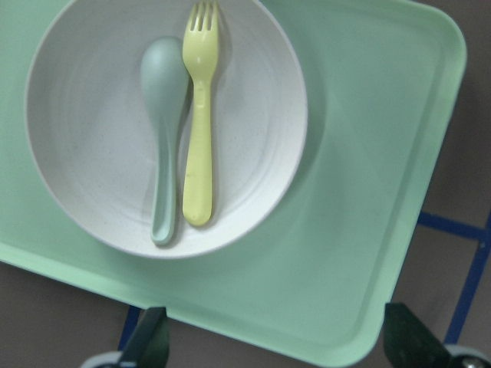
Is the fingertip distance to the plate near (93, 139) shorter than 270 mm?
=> yes
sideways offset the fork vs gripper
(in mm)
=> Should be 46 mm to the left.
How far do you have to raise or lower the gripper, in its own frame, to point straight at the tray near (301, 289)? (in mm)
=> It's 34 mm down.
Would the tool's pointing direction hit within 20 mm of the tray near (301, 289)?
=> no
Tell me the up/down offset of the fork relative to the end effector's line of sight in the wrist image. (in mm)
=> Offset is 146 mm up.
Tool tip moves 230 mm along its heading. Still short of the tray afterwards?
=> no
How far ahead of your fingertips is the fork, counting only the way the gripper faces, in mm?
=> The fork is 104 mm ahead.
